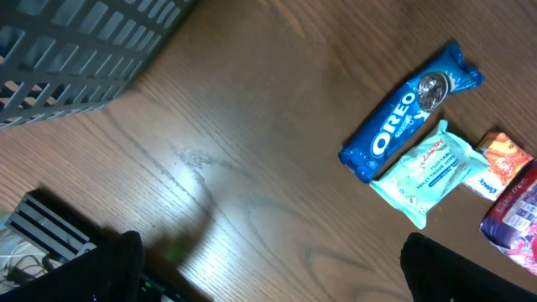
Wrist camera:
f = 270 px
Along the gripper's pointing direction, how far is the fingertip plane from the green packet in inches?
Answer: Only counting the approach direction, the green packet is forward of the fingertip plane by 8 in.
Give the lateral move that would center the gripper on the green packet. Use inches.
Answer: Compared with the fingertips, the green packet sits off to the side by 8 in right.
